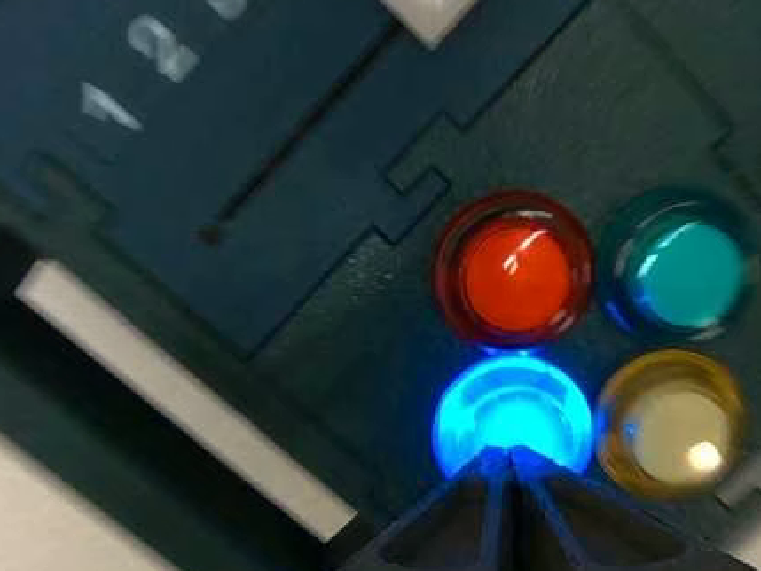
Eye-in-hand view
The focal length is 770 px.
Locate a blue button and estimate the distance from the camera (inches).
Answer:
<513, 419>, 6.0 inches
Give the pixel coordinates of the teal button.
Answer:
<678, 265>
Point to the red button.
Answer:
<513, 268>
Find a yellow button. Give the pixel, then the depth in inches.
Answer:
<671, 421>, 6.1 inches
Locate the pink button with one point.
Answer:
not in the image
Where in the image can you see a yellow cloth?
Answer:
no yellow cloth in this image
